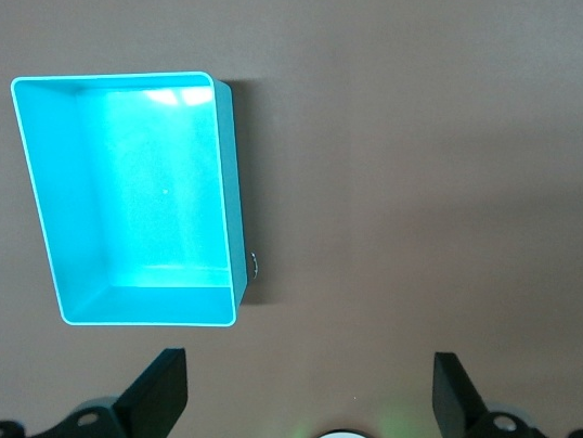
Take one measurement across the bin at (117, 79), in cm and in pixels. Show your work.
Physical size: about 25.5 cm
Opposite edges: (37, 208), (240, 193)
Size in the image = sqrt((240 - 37)^2 + (208 - 193)^2) = 204 px
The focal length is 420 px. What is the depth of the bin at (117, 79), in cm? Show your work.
Depth = focal length * physical size / size in the image = 420 * 25.5 / 204 = 52.5 cm
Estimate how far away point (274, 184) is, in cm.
60.8
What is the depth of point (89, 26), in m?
0.561
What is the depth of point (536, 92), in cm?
56.1
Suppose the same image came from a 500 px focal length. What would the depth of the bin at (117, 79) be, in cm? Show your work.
Depth = focal length * physical size / size in the image = 500 * 25.5 / 204 = 62.5 cm
